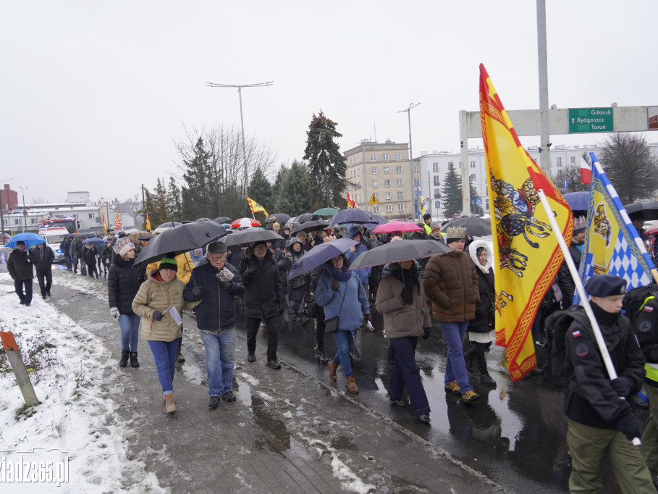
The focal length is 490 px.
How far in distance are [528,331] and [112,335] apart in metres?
9.03

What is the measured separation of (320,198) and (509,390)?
85.9ft

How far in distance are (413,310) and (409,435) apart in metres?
1.37

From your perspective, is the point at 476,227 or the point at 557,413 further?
the point at 476,227

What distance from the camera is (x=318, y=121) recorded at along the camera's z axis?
30417 mm

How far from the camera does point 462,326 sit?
6.18 metres

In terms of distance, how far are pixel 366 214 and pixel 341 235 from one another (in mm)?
849

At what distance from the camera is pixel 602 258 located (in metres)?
4.57

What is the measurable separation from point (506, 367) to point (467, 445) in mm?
2650

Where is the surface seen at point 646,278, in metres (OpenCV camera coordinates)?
(2.64, 0.26, 4.12)

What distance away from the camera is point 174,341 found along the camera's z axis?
254 inches

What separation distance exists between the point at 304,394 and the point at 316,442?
1.47 m

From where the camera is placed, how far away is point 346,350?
6.82 metres

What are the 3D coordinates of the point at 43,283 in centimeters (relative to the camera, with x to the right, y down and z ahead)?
(-989, 127, 1689)

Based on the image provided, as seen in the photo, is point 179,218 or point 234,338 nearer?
point 234,338

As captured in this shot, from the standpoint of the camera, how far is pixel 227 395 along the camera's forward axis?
6534mm

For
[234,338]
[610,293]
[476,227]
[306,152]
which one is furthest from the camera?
[306,152]

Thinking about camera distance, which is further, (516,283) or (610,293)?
(516,283)

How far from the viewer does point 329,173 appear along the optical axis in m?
31.5

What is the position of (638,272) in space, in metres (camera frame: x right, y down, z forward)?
(2.63, 0.22, 4.21)

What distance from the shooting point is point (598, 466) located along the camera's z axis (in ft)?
11.4

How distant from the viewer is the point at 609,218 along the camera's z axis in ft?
14.1

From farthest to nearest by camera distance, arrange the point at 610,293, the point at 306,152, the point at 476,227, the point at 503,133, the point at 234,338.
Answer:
the point at 306,152, the point at 476,227, the point at 234,338, the point at 503,133, the point at 610,293
